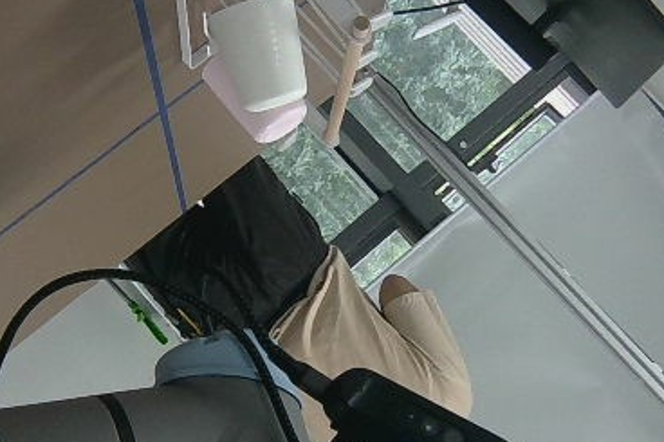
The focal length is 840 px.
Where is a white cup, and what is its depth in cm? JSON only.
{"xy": [253, 33], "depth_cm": 68.1}
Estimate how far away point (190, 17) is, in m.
0.831
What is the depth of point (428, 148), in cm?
139.8
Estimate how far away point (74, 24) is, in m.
0.701
